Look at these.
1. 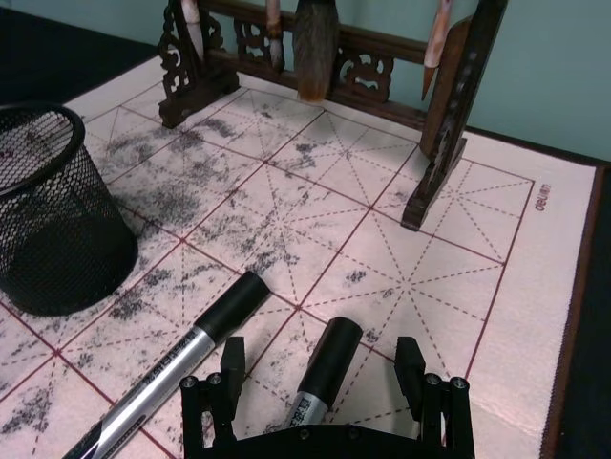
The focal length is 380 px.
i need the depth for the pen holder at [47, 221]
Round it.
about 19 cm

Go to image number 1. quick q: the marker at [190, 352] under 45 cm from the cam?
yes

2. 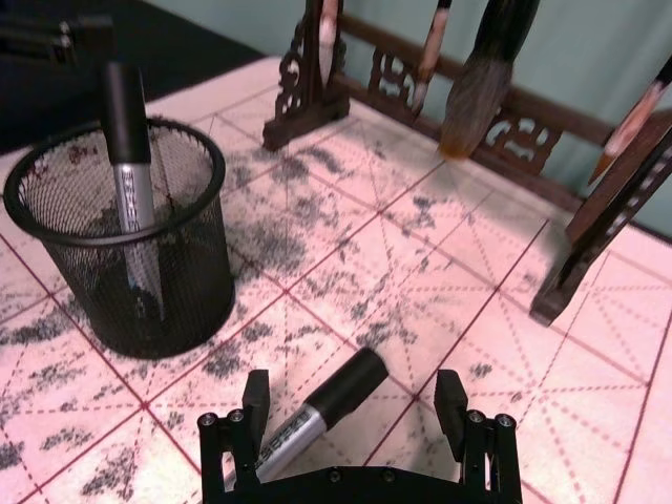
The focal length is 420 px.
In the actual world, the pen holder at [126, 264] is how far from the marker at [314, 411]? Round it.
about 11 cm

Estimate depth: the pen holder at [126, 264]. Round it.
about 17 cm

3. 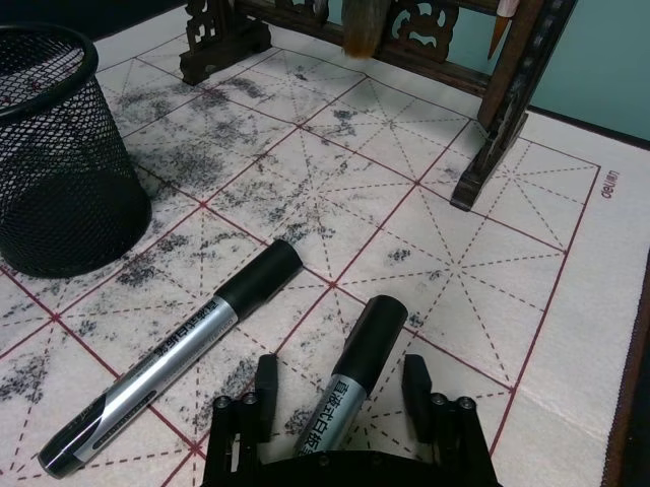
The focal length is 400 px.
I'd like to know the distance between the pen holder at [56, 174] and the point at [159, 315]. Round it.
about 8 cm

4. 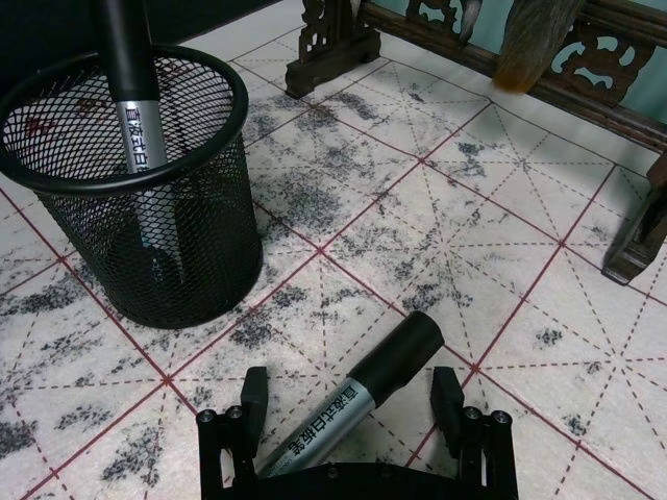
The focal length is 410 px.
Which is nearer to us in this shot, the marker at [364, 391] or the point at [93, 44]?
the marker at [364, 391]

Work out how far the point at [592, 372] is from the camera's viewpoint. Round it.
about 19 cm

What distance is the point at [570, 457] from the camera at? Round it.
about 17 cm

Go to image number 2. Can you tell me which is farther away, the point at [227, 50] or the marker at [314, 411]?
the point at [227, 50]

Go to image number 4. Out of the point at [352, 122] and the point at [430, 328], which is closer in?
the point at [430, 328]

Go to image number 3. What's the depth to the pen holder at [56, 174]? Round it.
about 18 cm

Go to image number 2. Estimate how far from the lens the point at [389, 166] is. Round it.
about 36 cm

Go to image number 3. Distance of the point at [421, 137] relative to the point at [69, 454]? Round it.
about 28 cm

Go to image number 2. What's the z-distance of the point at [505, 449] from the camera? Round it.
about 13 cm

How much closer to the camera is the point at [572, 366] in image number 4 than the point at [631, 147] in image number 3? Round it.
11 cm

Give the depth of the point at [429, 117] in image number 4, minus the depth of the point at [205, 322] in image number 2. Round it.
8 cm

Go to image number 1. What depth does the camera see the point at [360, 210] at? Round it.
about 29 cm

